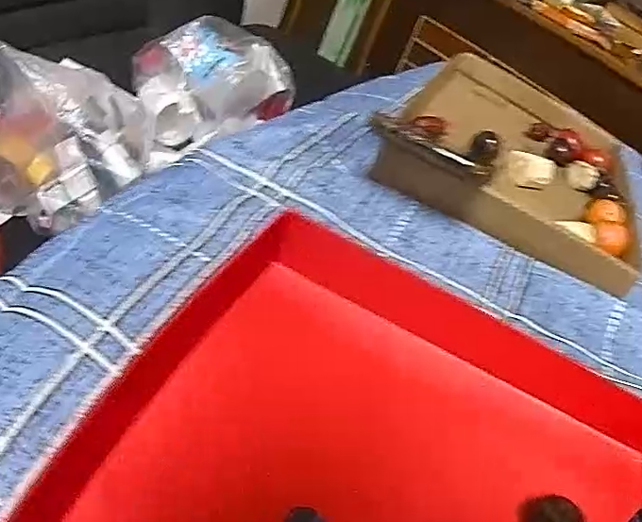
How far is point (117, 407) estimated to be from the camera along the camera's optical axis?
19.2cm

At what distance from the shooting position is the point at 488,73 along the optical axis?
0.612m

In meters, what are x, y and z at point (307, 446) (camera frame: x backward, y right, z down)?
(-0.223, -0.007, 0.072)

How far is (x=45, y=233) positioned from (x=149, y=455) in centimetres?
61.8

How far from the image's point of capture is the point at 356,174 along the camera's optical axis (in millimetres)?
387

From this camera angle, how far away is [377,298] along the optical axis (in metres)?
0.288

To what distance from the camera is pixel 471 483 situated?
226 millimetres

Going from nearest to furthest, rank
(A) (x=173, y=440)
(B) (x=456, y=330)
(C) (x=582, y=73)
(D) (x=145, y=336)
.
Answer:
(A) (x=173, y=440) → (D) (x=145, y=336) → (B) (x=456, y=330) → (C) (x=582, y=73)

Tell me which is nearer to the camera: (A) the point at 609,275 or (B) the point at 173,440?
(B) the point at 173,440

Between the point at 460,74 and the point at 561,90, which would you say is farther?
the point at 561,90

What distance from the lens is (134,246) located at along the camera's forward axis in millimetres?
277

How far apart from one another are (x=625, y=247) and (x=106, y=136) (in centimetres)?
63.4

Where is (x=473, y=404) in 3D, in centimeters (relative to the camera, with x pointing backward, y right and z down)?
(-26.3, 7.2, 6.8)

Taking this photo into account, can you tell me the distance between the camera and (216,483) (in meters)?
0.200

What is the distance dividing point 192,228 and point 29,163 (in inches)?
21.50

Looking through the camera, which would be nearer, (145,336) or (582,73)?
(145,336)

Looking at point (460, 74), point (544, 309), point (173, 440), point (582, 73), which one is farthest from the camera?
point (582, 73)

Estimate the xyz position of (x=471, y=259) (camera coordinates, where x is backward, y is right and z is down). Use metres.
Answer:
(-0.362, 0.095, -0.002)

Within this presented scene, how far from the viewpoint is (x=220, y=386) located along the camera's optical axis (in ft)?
0.768

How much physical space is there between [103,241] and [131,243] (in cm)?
1.5

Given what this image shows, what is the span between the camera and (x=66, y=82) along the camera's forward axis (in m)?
0.720

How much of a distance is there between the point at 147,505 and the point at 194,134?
0.759m

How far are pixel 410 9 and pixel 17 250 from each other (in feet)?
2.819
